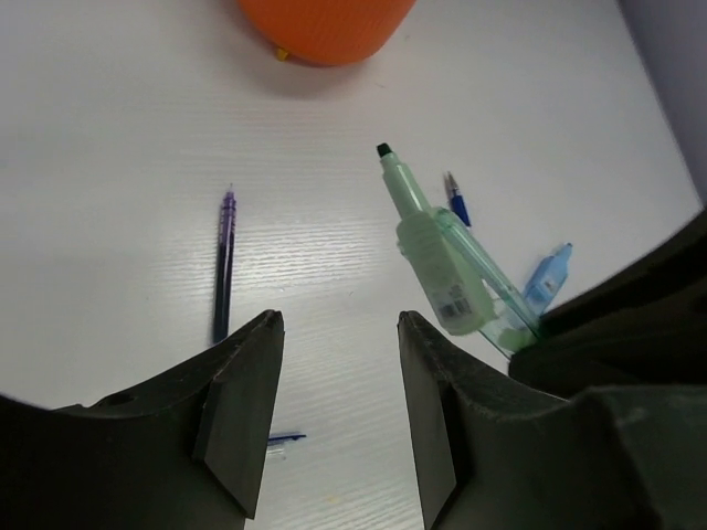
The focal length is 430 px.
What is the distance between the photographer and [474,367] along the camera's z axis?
3.66 inches

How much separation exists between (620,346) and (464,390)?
3.78 inches

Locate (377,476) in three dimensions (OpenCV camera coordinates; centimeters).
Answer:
(1.4, 13.5, 28.3)

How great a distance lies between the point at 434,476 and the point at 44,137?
0.29 m

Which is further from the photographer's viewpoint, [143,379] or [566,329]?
[143,379]

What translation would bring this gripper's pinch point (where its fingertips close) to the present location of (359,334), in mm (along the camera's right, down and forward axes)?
(8, 28, 158)

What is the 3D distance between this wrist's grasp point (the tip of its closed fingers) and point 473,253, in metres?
0.05

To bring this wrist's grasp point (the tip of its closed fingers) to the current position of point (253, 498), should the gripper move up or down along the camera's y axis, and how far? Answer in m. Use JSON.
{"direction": "down", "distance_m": 0.043}

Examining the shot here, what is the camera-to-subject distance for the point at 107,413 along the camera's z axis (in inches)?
2.39

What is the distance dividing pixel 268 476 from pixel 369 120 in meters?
0.28

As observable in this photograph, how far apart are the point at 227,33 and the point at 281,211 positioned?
5.91 inches

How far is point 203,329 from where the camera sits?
263 millimetres

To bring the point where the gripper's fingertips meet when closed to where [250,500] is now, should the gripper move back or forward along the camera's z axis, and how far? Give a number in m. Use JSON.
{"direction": "back", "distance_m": 0.043}

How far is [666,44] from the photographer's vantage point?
2.065 feet

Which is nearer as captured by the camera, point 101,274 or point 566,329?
point 566,329

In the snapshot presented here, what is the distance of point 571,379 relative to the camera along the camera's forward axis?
16.4 centimetres

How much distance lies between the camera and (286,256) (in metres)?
0.30

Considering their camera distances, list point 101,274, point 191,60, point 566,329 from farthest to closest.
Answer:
point 191,60 → point 101,274 → point 566,329

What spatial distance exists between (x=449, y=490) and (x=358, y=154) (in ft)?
1.01

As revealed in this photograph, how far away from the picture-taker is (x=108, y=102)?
10.94 inches

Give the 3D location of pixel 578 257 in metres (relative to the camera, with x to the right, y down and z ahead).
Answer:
(0.223, -0.013, 0.431)

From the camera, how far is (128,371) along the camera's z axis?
0.788 ft

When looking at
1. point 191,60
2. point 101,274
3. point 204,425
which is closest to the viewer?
point 204,425

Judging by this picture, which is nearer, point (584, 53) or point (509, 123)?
point (509, 123)

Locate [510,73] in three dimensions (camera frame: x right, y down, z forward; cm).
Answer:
(16.9, -21.7, 47.0)

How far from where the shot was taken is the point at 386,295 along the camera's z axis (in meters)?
0.33

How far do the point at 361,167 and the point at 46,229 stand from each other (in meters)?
0.22
